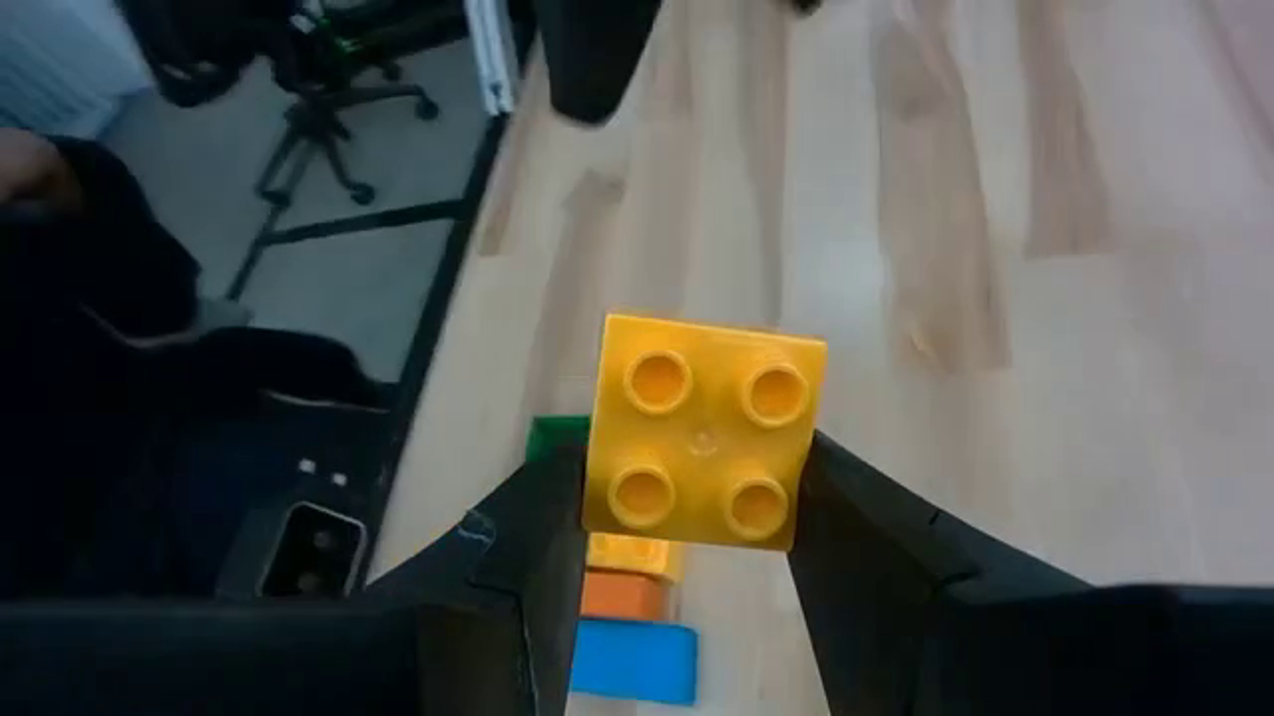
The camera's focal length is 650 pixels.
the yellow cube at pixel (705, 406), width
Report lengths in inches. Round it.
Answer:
roughly 1 inch
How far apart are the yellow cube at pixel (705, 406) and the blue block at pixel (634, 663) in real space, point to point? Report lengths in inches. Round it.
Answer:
roughly 7 inches
